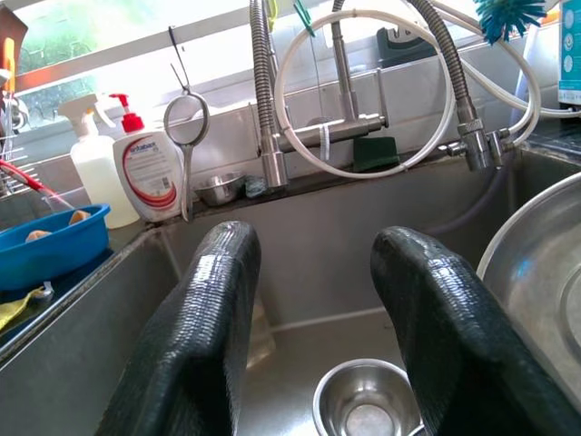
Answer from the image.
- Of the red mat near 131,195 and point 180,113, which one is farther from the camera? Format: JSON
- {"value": null}
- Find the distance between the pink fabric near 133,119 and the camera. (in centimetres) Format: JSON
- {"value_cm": null}
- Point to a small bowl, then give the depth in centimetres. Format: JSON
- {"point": [363, 410], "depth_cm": 39.7}
